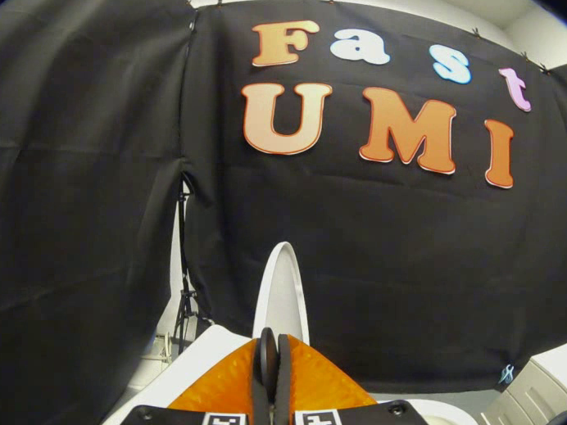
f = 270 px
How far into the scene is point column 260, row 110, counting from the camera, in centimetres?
113 cm
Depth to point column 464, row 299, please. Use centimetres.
97 cm
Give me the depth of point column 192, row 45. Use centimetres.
114 cm
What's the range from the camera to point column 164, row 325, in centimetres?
118 cm
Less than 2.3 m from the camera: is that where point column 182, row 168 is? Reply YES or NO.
YES
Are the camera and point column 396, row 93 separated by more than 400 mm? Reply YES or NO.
YES
